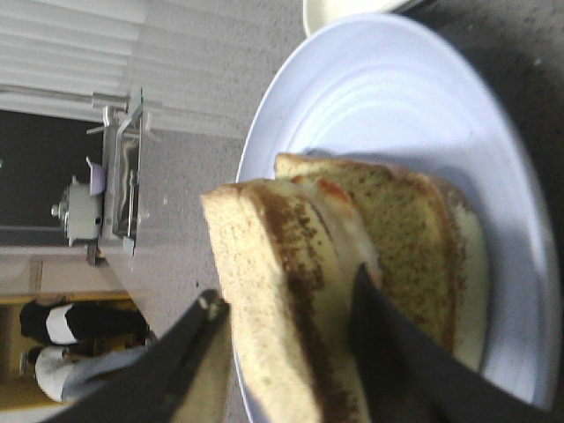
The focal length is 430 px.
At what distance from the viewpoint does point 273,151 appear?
266 mm

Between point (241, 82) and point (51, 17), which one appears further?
point (51, 17)

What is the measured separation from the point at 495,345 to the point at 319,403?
0.07m

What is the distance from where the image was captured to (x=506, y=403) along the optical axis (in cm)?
6.4

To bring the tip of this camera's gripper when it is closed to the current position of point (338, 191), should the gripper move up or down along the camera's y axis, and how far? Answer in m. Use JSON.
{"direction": "up", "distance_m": 0.036}

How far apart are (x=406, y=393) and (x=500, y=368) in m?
0.09

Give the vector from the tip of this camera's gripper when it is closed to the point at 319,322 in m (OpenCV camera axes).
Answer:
(0.008, 0.001, 0.001)

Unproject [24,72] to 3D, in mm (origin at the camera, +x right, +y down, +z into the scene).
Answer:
(-737, -372, 1265)

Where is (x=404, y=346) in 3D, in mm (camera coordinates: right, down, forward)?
(24, 27, 82)

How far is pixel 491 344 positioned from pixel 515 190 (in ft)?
0.17

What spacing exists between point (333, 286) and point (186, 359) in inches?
2.10

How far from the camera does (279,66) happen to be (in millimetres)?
310

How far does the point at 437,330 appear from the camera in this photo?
0.14 metres

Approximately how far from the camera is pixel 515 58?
14.6 cm

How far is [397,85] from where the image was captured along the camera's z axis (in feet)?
0.60

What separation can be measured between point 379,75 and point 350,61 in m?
0.02

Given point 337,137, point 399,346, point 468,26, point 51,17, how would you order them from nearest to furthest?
point 399,346, point 468,26, point 337,137, point 51,17

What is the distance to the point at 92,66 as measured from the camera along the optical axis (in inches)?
47.82

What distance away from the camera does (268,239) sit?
0.13 metres

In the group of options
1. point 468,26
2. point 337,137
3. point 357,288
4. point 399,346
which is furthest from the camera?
point 337,137

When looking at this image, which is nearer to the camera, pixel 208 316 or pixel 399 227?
pixel 208 316

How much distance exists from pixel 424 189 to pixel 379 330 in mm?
74

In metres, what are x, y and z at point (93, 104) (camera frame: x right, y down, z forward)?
(-0.515, -0.270, 1.215)

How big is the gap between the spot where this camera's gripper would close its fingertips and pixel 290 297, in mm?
6

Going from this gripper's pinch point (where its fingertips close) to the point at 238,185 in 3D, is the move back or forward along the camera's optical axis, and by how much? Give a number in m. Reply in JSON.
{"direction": "forward", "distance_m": 0.039}

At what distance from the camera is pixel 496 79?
153 millimetres

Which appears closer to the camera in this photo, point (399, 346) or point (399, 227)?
point (399, 346)
